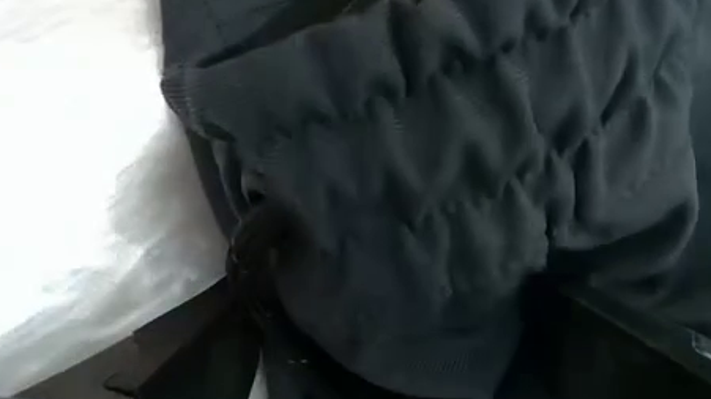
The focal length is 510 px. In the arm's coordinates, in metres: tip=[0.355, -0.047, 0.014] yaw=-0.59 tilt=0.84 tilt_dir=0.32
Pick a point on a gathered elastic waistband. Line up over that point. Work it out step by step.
Gathered elastic waistband: pixel (435, 155)
Where the gripper would land: (393, 296)
Error right in the picture: about -0.012 m (measured in the arm's xy plane; from this camera angle, the point appears right of the landing spot)
Error up in the picture: about 0.020 m
Picture right, in the arm's axes = (cos(yaw), sin(yaw)) = (cos(-0.59), sin(-0.59)) = (0.831, -0.556)
Picture up, in the arm's axes = (-sin(yaw), cos(yaw)) = (0.556, 0.831)
Move = error right * picture right + error up * picture up = -0.012 * (0.831, -0.556) + 0.020 * (0.556, 0.831) = (0.001, 0.023) m
Target = tip + move = (0.355, -0.047) + (0.001, 0.023) = (0.356, -0.024) m
Distance to move = sqrt(0.001^2 + 0.023^2) = 0.023 m
Already lined up (within 0.02 m)? 0.023 >= 0.02, so no
